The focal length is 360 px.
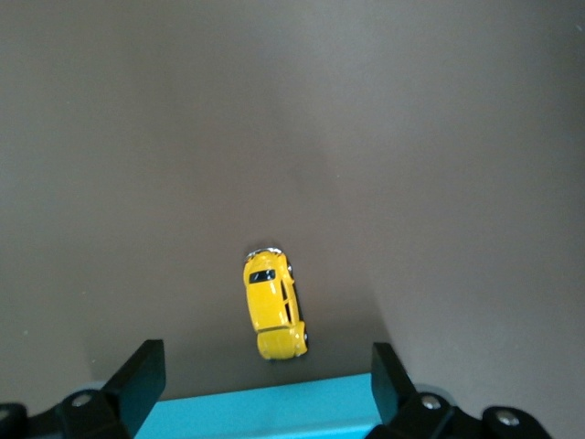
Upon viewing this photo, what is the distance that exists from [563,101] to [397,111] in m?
0.139

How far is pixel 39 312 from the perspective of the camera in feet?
1.339

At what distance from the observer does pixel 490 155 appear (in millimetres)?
314

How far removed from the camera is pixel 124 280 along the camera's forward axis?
38.6cm

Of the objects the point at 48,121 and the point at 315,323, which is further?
the point at 48,121

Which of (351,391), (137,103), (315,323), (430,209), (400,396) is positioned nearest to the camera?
(400,396)

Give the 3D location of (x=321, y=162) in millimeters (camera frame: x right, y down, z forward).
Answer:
(26, -57, 343)

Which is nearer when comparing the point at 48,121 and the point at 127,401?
the point at 127,401

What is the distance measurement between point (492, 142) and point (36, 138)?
0.480m

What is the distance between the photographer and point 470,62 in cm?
31.5

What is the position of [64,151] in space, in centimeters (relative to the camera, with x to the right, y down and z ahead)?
(-25.9, -7.8, 39.4)

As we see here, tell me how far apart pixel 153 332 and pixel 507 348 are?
1.159ft

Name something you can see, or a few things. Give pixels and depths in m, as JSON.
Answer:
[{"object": "car", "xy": [274, 305], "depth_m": 0.325}]

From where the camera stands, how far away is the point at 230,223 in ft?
1.188

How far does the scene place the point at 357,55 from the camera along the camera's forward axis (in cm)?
33.2

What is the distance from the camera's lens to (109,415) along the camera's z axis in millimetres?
101

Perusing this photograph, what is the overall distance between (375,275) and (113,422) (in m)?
0.275

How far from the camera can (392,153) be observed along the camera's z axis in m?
0.330
